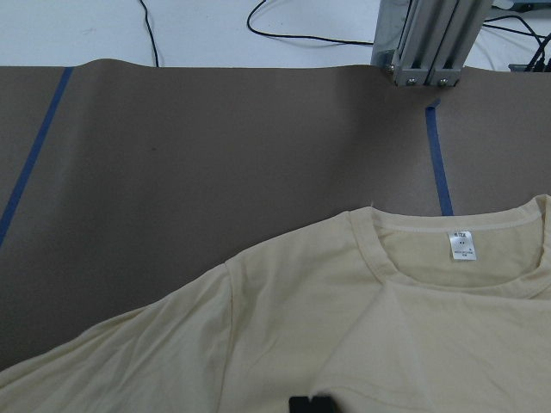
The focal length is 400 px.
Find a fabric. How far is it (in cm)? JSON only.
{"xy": [250, 337], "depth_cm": 30.4}
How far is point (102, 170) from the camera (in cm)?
38.5
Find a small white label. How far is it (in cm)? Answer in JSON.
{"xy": [461, 243], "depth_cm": 33.7}
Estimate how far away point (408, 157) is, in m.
0.384
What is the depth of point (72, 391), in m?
0.287
